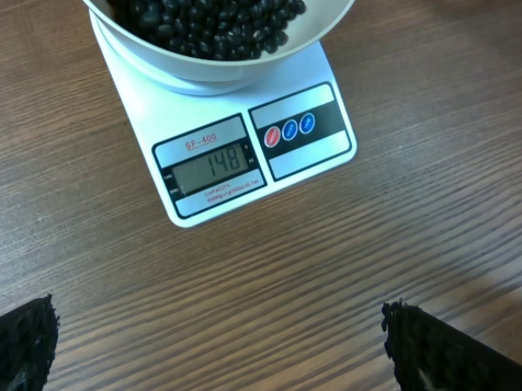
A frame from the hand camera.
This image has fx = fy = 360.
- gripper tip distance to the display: 17 centimeters
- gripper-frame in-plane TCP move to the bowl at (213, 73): 1 centimeter to the left / 5 centimeters up
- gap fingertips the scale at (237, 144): 17 centimeters
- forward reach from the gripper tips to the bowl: 12 centimeters
